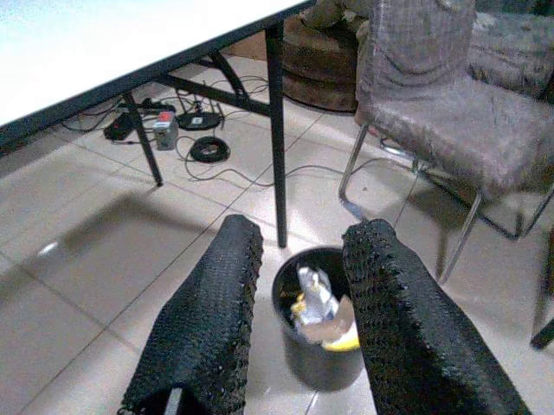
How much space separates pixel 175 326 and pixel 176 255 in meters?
1.07

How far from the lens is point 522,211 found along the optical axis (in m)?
1.15

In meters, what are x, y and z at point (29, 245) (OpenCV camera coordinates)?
(-0.811, 0.144, 1.151)

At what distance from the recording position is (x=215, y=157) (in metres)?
1.45

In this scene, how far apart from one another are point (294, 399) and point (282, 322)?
0.814 feet

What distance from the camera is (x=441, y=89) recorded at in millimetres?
988

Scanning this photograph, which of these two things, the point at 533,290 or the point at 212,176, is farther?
the point at 212,176

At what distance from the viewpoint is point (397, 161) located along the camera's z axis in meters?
1.39

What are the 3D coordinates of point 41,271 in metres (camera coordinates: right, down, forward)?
(-0.715, 0.212, 1.067)

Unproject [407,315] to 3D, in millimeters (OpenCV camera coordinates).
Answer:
(23, 21, 63)

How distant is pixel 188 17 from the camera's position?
1.616ft

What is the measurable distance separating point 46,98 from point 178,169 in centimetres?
108.3

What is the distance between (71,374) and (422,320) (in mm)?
1014

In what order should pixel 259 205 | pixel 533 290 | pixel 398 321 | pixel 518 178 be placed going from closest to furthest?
1. pixel 398 321
2. pixel 518 178
3. pixel 533 290
4. pixel 259 205

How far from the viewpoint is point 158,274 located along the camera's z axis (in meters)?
1.04

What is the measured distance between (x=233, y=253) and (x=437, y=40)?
110.6 centimetres

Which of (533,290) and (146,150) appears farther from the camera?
(146,150)

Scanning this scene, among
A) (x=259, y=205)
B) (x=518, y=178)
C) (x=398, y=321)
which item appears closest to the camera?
(x=398, y=321)

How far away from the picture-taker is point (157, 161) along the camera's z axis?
4.854 ft

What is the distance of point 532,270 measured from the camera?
99.3 cm

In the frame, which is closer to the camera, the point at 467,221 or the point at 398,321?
the point at 398,321

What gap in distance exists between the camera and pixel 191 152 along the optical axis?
1480 millimetres

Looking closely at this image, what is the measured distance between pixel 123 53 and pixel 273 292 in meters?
0.50
